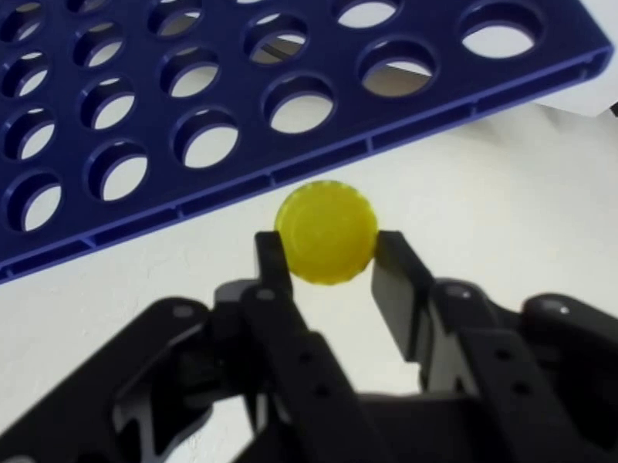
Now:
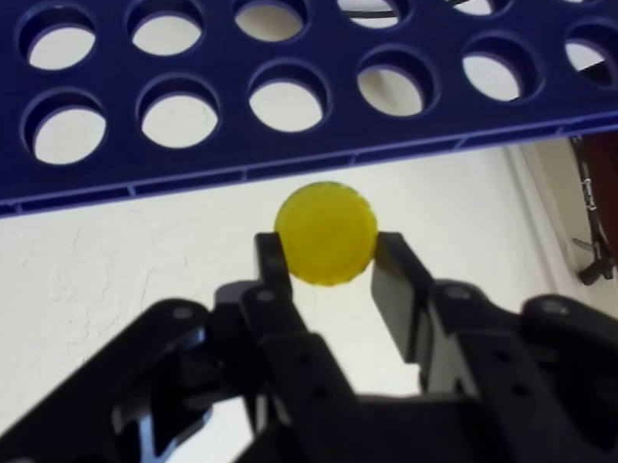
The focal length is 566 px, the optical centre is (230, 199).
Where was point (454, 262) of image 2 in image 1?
[607, 289]
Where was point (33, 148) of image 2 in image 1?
[22, 222]
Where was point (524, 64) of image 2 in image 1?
[423, 57]
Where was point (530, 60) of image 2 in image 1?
[425, 52]
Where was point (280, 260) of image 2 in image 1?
on the gripper
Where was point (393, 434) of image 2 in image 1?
on the gripper
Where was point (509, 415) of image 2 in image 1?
on the gripper
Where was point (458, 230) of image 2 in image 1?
[606, 252]
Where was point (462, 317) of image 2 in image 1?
on the gripper
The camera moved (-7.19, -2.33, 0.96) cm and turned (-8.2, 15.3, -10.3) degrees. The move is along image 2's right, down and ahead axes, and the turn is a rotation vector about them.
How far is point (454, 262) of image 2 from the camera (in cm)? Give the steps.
Match in image 1: (607, 289)
Lens distortion: small
With the camera's turn undone = (607, 289) rotated by (8.2, -15.3, 10.3) degrees = (402, 246)
Disparity in x = 402 − 454 = -52 px
Pixels from centre = 402 − 230 = 172 px
Depth = (focal length × move right − pixels from centre × move ahead) ÷ disparity = (566 × (-7.19) − 172 × 0.96) ÷ (-52) = (-4069.54 − 165.12) ÷ (-52) = -4234.66 ÷ (-52) = 81.4 cm
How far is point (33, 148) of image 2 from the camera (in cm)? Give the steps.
Match in image 1: (22, 222)
Lens distortion: small
With the camera's turn undone = (22, 222) rotated by (8.2, -15.3, 10.3) degrees = (-169, 79)
Disparity in x = -169 − 33 = -202 px
Pixels from centre = -169 − 230 = -399 px
Depth = (focal length × move right − pixels from centre × move ahead) ÷ disparity = (566 × (-7.19) − (-399) × 0.96) ÷ (-202) = (-4069.54 − (-383.04)) ÷ (-202) = -3686.5 ÷ (-202) = 18.2 cm
